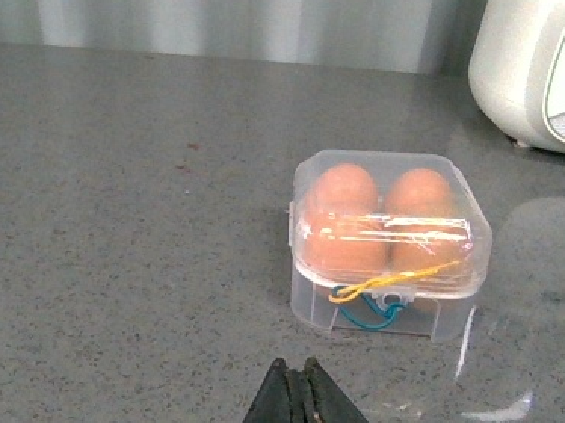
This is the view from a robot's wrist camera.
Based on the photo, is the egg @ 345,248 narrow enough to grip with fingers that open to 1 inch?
No
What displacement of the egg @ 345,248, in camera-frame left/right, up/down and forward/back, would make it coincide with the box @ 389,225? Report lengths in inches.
1 right / 0 up / 0 forward
